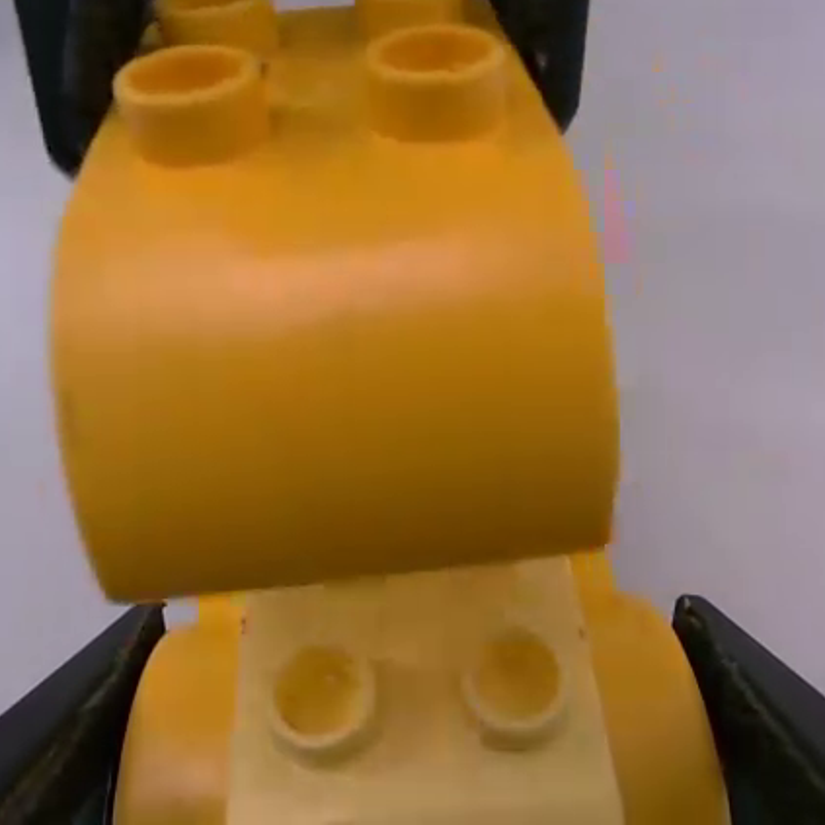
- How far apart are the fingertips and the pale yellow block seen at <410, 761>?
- Around 1.3 inches.
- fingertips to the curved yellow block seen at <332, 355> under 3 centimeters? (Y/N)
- N.
